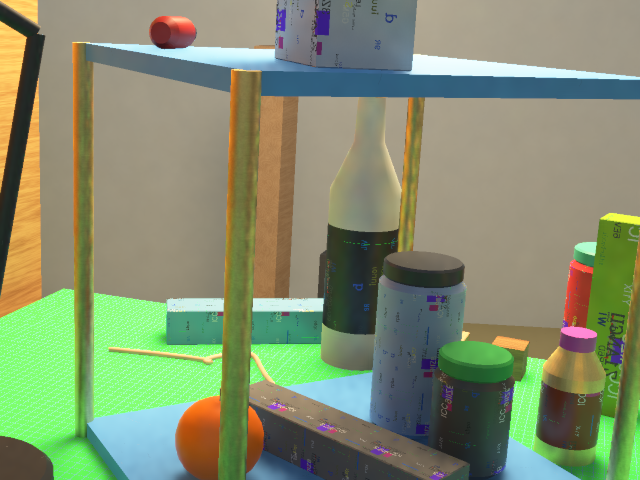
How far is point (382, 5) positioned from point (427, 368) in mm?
339

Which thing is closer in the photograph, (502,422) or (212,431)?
(212,431)

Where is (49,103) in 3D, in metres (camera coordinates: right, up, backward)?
(-1.166, 0.588, -4.052)

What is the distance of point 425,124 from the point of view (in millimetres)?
4049

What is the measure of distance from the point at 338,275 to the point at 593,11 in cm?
331.6

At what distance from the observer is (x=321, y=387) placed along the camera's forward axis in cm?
90.4

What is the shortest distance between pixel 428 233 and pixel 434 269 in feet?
11.186

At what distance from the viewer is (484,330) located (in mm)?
4158

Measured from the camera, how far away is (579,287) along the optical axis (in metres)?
0.964

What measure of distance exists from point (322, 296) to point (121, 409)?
1.538 m

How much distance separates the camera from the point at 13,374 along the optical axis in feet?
3.044

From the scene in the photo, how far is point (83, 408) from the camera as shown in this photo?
0.794m

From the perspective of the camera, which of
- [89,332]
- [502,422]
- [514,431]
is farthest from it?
[514,431]

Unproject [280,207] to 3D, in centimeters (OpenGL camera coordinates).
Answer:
(-12.0, 9.8, -284.7)

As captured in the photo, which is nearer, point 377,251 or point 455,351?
point 455,351

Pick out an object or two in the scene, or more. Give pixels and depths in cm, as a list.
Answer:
- box (266, 321): 104.6 cm

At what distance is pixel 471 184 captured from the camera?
13.468 feet

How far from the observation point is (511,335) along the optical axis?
4110 mm
